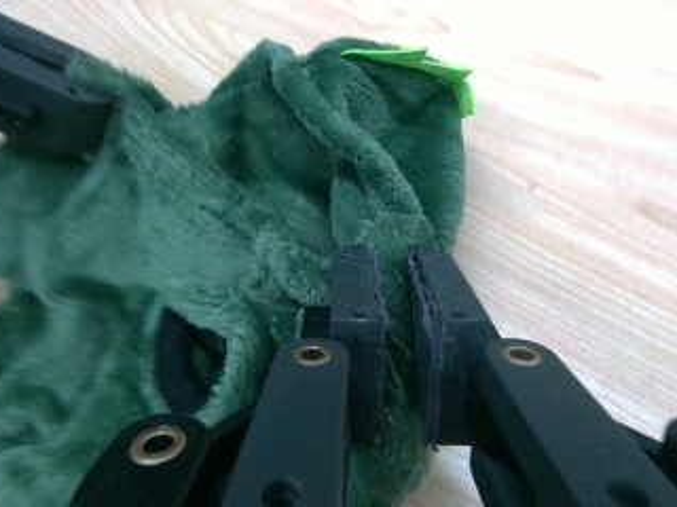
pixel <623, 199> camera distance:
15.7 centimeters
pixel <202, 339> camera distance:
11.6 centimeters
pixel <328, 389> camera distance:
6.2 centimeters
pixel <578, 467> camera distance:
4.8 centimeters
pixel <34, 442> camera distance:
10.2 centimeters
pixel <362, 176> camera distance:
11.3 centimeters
